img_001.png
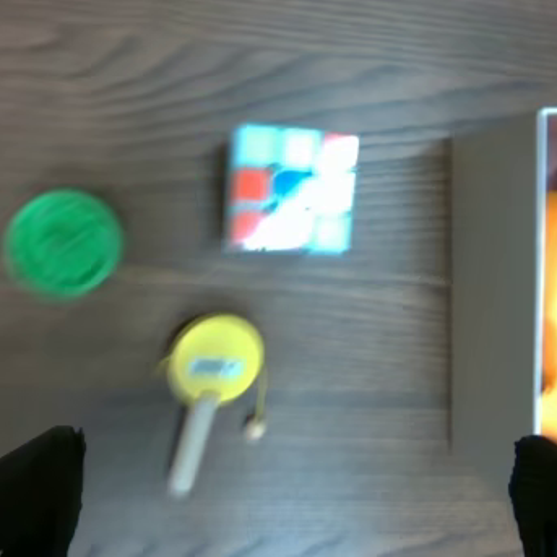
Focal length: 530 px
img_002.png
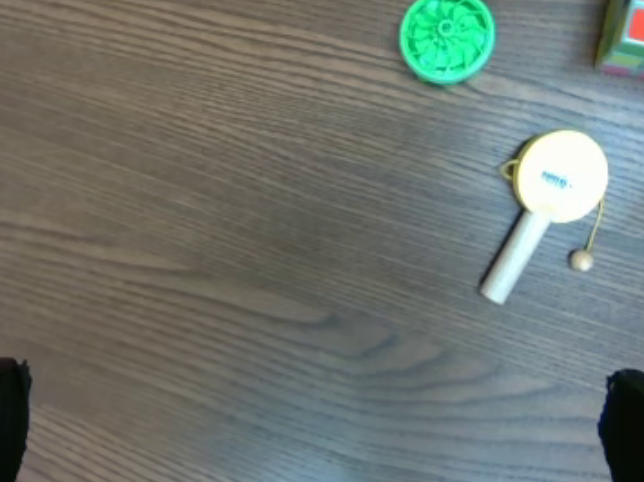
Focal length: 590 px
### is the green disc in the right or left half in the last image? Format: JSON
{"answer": "right"}

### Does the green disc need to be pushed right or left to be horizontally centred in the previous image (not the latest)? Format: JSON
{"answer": "right"}

